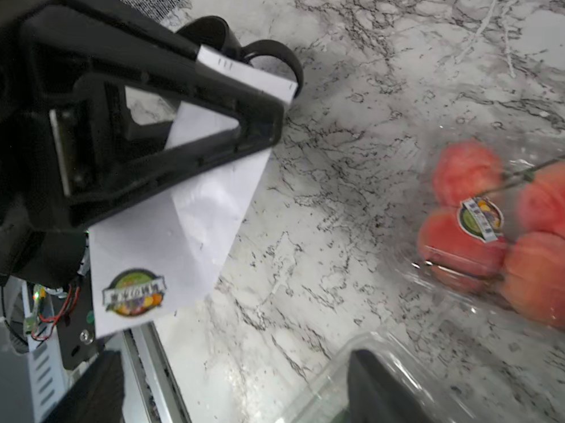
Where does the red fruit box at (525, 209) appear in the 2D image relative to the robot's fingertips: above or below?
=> Above.
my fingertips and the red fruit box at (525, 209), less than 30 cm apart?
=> Yes.
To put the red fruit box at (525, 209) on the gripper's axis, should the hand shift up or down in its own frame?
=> Down.
